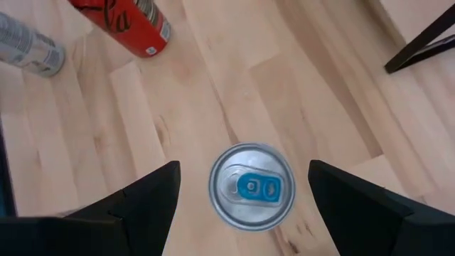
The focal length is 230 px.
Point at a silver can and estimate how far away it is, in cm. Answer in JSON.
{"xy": [30, 50], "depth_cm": 30.2}
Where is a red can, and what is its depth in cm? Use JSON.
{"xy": [131, 18], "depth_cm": 24.2}
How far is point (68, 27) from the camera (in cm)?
35.9
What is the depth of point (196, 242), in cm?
26.9
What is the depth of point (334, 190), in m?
0.087
